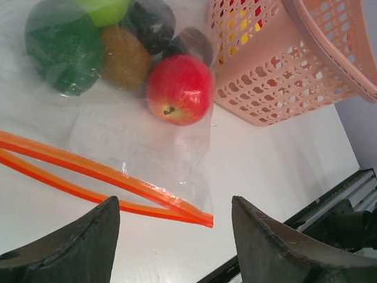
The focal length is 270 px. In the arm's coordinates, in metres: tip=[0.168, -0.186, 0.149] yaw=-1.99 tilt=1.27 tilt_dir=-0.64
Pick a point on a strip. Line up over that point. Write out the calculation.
Strip: pixel (81, 164)
Where the gripper would land: (90, 228)
Offset right in the picture ≈ -0.033 m
Offset up in the picture ≈ 0.039 m
Picture right, in the arm's axes = (cos(yaw), sin(yaw)) = (cos(-1.99), sin(-1.99)) = (-0.407, -0.913)
Picture up, in the arm's axes = (-sin(yaw), cos(yaw)) = (0.913, -0.407)
Move = offset right · picture right + offset up · picture up = -0.033 · (-0.407, -0.913) + 0.039 · (0.913, -0.407) = (0.049, 0.014) m
New position = tip + move = (0.168, -0.186) + (0.049, 0.014) = (0.217, -0.172) m
Length of the move = √(0.049² + 0.014²) = 0.051 m
Lined up before moving (within 0.02 m)? 0.051 ≥ 0.02, so no
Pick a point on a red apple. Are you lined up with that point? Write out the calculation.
Red apple: pixel (178, 89)
Where the gripper would land: (90, 228)
Offset right in the picture ≈ 0.058 m
Offset up in the picture ≈ 0.140 m
Picture right, in the arm's axes = (cos(yaw), sin(yaw)) = (cos(-1.99), sin(-1.99)) = (-0.407, -0.913)
Picture up, in the arm's axes = (-sin(yaw), cos(yaw)) = (0.913, -0.407)
Move = offset right · picture right + offset up · picture up = 0.058 · (-0.407, -0.913) + 0.140 · (0.913, -0.407) = (0.104, -0.110) m
New position = tip + move = (0.168, -0.186) + (0.104, -0.110) = (0.272, -0.296) m
Length of the move = √(0.104² + (-0.110)²) = 0.151 m
Lined up (within 0.02 m)? 0.151 ≥ 0.02, so no
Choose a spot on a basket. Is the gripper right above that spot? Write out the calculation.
Basket: pixel (268, 77)
Where the gripper would land: (90, 228)
Offset right in the picture ≈ 0.170 m
Offset up in the picture ≈ 0.182 m
Picture right, in the arm's axes = (cos(yaw), sin(yaw)) = (cos(-1.99), sin(-1.99)) = (-0.407, -0.913)
Picture up, in the arm's axes = (-sin(yaw), cos(yaw)) = (0.913, -0.407)
Move = offset right · picture right + offset up · picture up = 0.170 · (-0.407, -0.913) + 0.182 · (0.913, -0.407) = (0.097, -0.229) m
New position = tip + move = (0.168, -0.186) + (0.097, -0.229) = (0.265, -0.415) m
Length of the move = √(0.097² + (-0.229)²) = 0.249 m
Lined up (within 0.02 m)? 0.249 ≥ 0.02, so no
